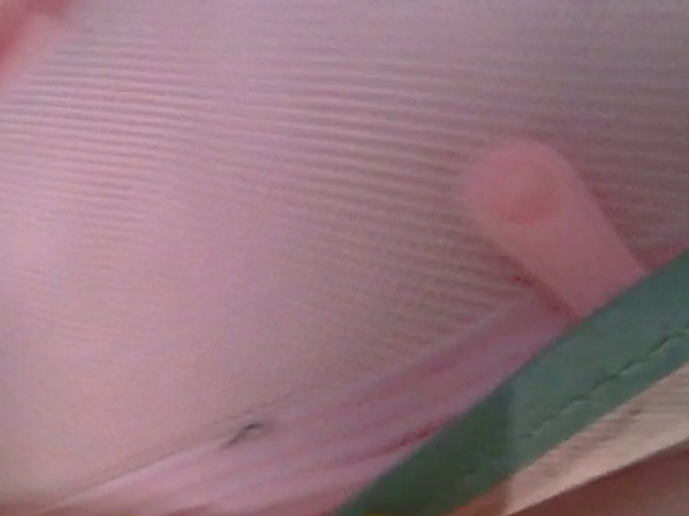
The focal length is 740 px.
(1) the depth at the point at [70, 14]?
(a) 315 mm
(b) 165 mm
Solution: (b)
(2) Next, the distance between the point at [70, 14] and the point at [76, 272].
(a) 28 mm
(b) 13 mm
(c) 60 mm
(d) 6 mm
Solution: (c)
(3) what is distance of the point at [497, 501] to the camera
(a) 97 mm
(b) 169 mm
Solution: (a)
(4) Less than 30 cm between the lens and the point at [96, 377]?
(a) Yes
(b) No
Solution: (a)
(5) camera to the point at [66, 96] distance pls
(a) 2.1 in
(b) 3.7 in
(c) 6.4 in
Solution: (c)
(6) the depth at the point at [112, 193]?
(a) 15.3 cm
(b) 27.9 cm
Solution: (a)
